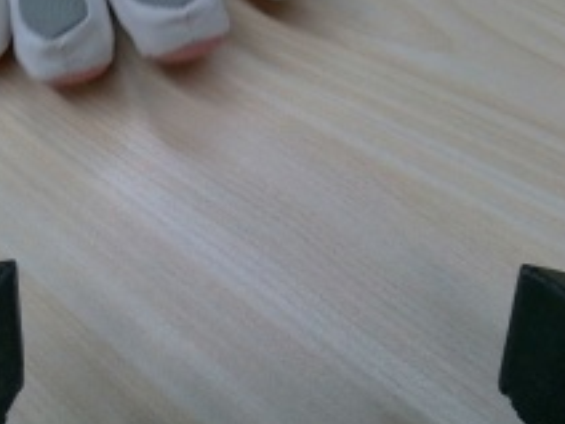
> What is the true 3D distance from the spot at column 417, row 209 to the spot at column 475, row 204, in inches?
0.6 inches
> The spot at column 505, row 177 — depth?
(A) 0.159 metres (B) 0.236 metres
A
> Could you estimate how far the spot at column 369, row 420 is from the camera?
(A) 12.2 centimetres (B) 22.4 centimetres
A
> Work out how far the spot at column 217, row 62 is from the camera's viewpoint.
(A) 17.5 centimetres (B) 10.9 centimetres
A
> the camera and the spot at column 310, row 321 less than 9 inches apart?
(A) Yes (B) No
A
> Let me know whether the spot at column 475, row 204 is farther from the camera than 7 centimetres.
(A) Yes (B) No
A
